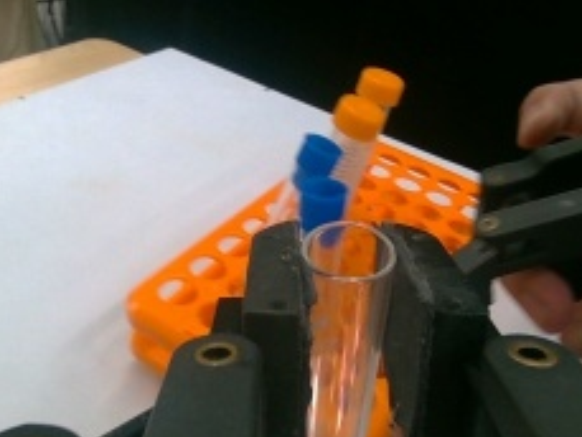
Give me the width of the orange cap seen at (357, 115), please. A rough figure will do. Use a full sentence.
A grasp on the orange cap seen at (357, 115) requires a jaw opening of about 20 mm.
Can you tell how far the orange cap seen at (357, 115) is from the camera? A rough figure will do. Use a full sentence.
The range from the camera to the orange cap seen at (357, 115) is 231 mm.
